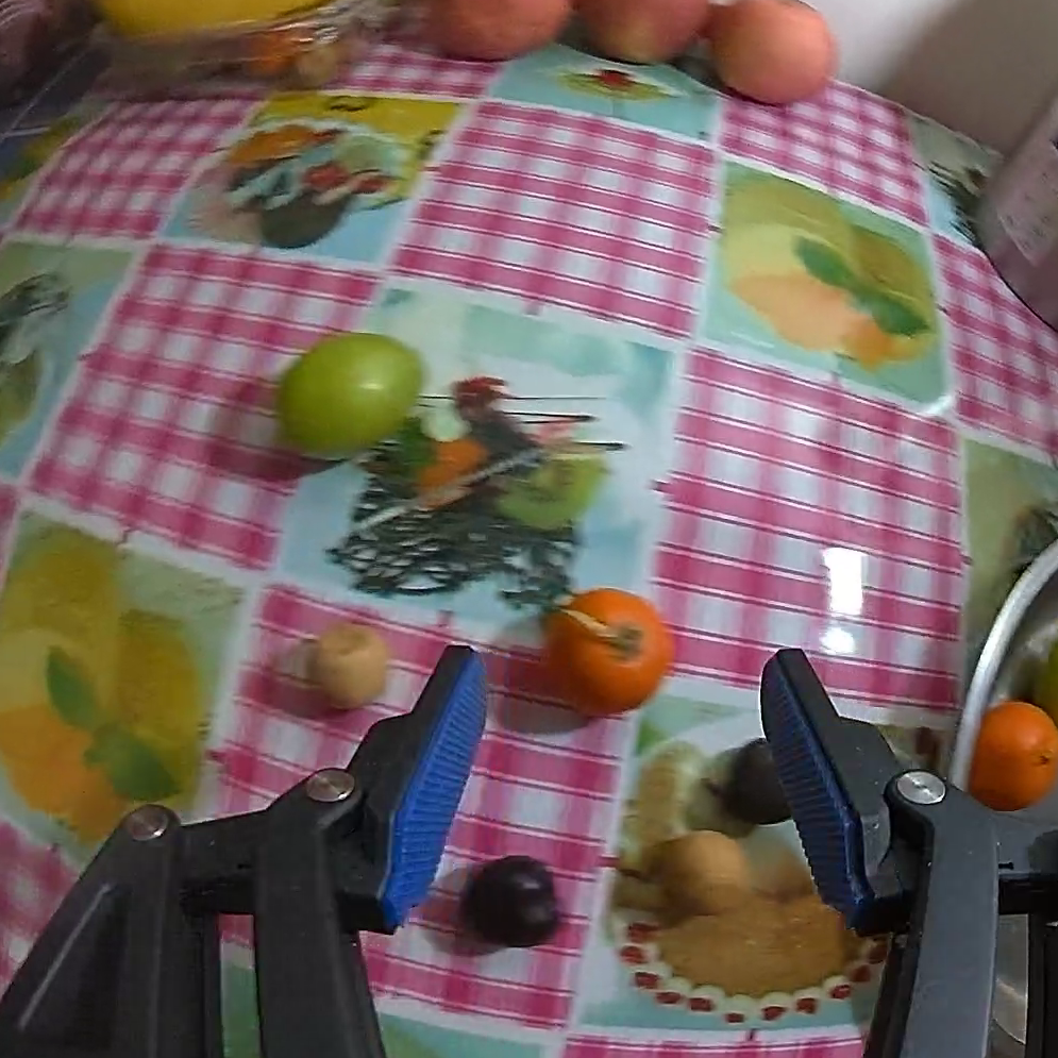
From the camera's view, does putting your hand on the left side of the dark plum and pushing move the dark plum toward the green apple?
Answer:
No.
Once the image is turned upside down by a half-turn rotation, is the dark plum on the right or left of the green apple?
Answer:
Left.
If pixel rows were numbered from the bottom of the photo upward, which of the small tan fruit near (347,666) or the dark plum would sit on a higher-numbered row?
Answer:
The small tan fruit.
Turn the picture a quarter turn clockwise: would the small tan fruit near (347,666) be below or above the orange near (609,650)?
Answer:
Above.
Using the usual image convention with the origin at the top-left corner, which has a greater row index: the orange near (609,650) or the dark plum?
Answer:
The dark plum.
